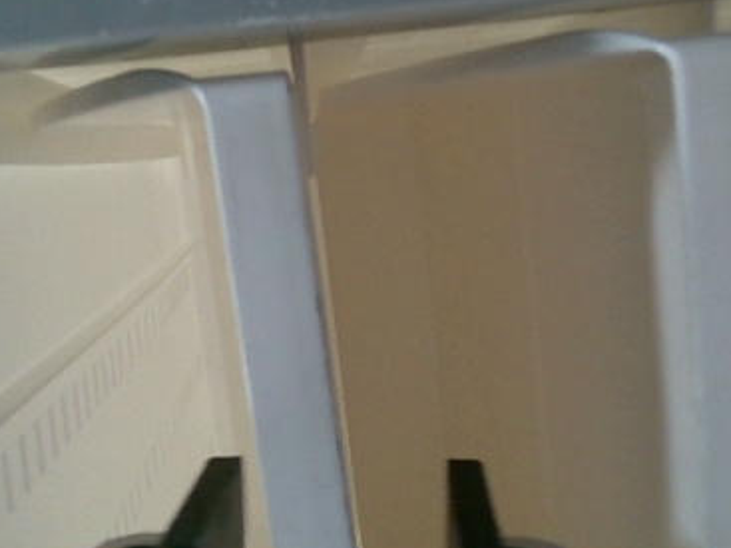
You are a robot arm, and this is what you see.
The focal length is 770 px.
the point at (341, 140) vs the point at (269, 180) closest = point at (269, 180)
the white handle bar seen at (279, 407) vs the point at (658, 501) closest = white handle bar seen at (279, 407)
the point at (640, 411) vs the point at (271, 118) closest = point at (271, 118)
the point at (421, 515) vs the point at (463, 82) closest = point at (463, 82)
